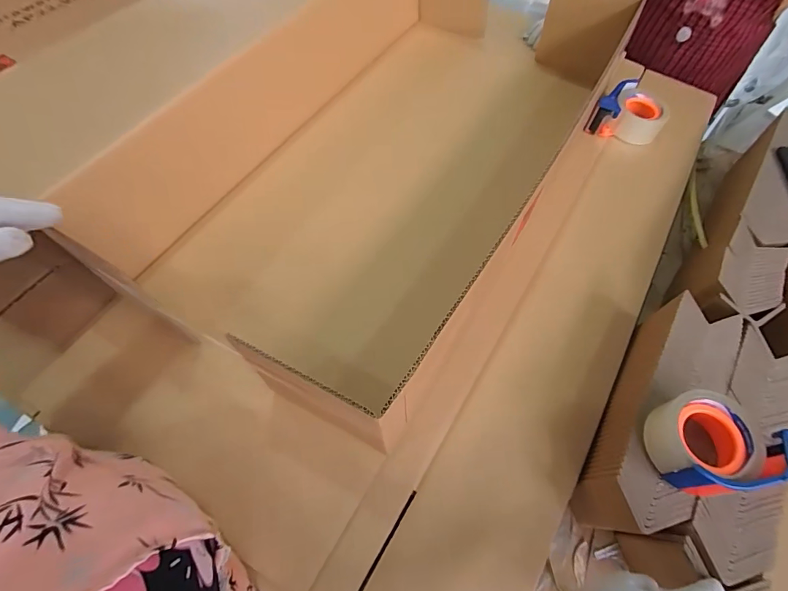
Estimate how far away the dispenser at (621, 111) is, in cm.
83.8
